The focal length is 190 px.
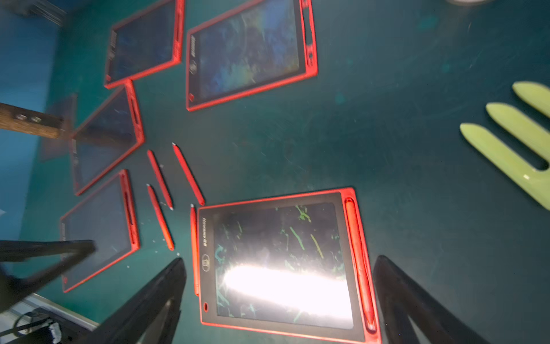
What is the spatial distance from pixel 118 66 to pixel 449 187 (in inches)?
24.28

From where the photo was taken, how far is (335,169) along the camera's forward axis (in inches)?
9.12

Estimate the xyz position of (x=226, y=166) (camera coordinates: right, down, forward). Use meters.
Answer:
(-0.073, 0.007, 0.290)

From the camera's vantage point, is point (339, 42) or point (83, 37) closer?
point (339, 42)

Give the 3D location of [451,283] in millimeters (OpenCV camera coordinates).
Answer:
(162, 106, 179)

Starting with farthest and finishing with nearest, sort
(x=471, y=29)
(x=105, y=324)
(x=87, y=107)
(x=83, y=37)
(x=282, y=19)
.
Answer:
(x=83, y=37), (x=87, y=107), (x=282, y=19), (x=471, y=29), (x=105, y=324)

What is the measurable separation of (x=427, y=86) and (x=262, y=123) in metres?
0.198

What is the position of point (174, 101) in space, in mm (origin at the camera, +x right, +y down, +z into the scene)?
(-185, -102, 351)

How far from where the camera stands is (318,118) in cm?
24.8

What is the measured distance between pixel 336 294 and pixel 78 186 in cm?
54.8

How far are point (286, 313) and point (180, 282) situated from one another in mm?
187

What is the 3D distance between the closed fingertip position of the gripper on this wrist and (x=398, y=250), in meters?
0.165

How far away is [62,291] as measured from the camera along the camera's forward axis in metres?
0.393

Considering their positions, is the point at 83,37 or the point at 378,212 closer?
the point at 378,212

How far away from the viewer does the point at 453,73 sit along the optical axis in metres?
0.201

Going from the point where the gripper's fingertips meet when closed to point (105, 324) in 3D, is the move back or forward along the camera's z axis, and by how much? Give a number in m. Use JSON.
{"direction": "back", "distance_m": 0.035}

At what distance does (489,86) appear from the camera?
0.189m

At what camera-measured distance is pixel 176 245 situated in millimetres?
304

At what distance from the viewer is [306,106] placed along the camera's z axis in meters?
0.257

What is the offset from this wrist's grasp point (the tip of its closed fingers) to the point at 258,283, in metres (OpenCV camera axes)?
(-0.023, 0.095, 0.151)

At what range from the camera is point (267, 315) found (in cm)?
23.7

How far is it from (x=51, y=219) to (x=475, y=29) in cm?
80.8

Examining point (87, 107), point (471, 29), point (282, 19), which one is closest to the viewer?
point (471, 29)

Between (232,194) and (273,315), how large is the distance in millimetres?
150

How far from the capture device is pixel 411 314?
7.2 cm

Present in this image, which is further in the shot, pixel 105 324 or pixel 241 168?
pixel 241 168

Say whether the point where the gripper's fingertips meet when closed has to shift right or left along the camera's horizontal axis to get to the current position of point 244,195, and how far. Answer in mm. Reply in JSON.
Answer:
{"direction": "left", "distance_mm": 45}
